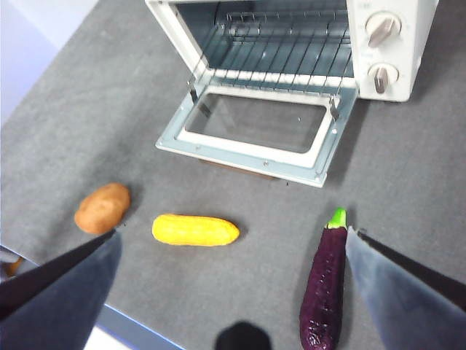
**Fingertips: closer than 0.84 meters to the corn?
[A] Yes
[B] No**
[A] Yes

**Fingertips: closer than 0.7 meters to the matte brown potato?
[A] Yes
[B] No**
[A] Yes

**Fingertips: closer than 0.2 meters to the eggplant?
[A] Yes
[B] No**
[B] No

